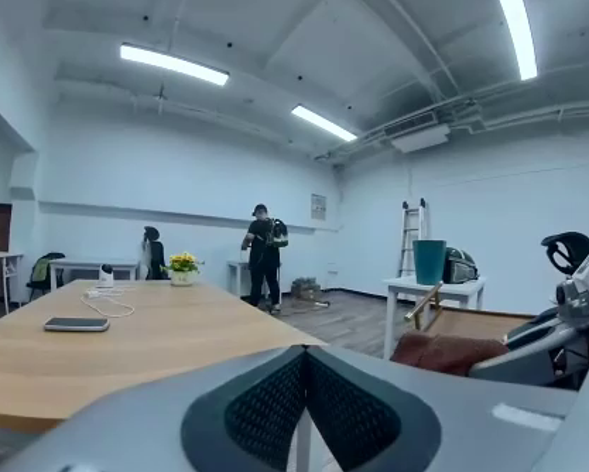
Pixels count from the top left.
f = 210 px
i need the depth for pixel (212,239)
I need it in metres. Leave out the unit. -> 3.404
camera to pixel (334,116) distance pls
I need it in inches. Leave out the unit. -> 128.7
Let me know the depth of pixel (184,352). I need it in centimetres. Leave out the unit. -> 36.7
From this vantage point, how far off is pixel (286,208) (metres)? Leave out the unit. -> 4.159
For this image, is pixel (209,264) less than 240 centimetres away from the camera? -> no
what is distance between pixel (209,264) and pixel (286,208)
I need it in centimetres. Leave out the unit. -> 177.8
